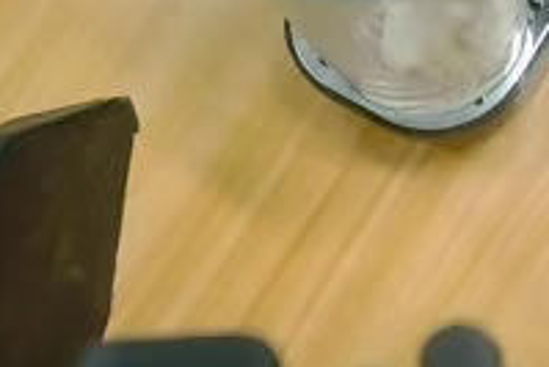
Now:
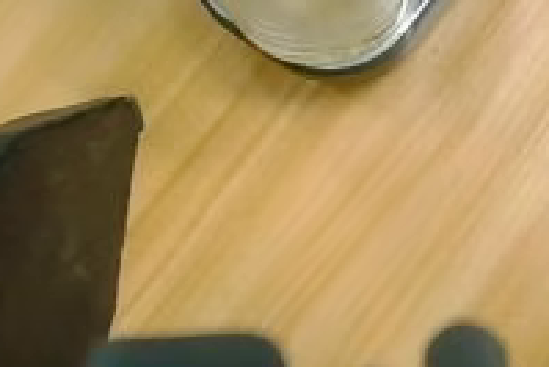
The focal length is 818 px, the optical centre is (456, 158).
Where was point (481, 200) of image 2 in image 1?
out of view
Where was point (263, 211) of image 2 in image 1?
[383, 286]
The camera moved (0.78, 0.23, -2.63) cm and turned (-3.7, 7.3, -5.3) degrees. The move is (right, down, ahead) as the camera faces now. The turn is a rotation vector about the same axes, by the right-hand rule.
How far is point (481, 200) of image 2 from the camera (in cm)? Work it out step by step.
Same point in image 1: out of view, so can't triangulate
Depth ≈ 28.6 cm
